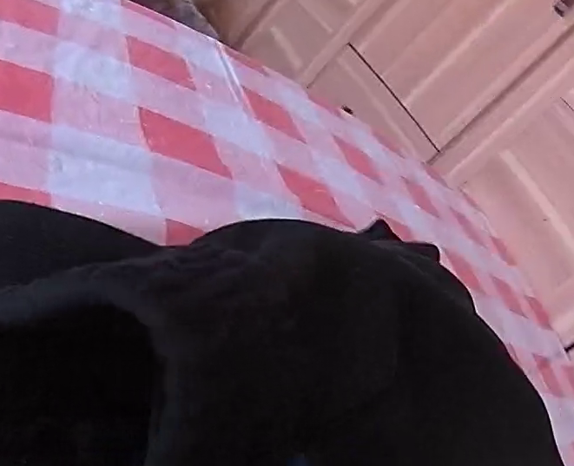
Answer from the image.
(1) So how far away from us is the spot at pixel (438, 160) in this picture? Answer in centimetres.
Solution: Its depth is about 90.2 cm.
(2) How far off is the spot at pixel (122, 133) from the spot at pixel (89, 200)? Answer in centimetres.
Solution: Roughly 7.1 cm.
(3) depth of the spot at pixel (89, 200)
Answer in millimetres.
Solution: Somewhere near 232 mm.
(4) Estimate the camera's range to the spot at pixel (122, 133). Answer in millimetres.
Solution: 289 mm or so.
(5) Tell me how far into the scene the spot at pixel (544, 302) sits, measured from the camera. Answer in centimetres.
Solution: Around 69.9 cm.
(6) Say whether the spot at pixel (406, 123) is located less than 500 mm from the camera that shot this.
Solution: No
